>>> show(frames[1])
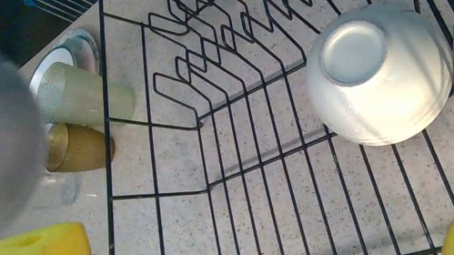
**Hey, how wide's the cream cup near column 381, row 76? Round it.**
4 in.

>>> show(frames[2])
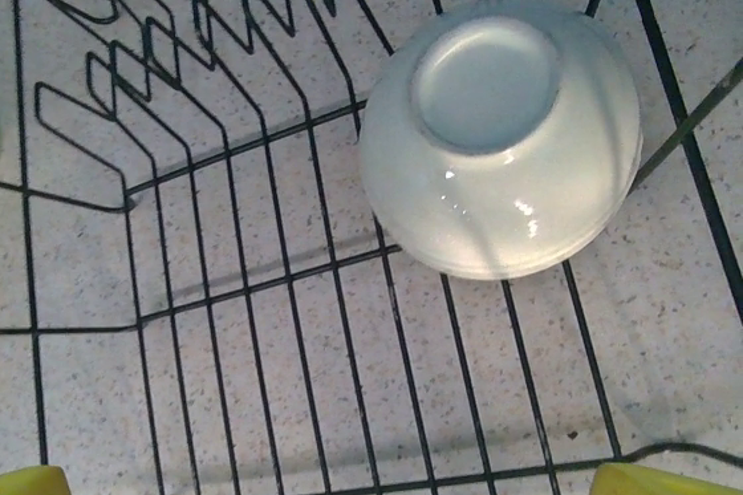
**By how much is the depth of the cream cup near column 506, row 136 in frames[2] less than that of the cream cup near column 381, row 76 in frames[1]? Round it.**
3 in.

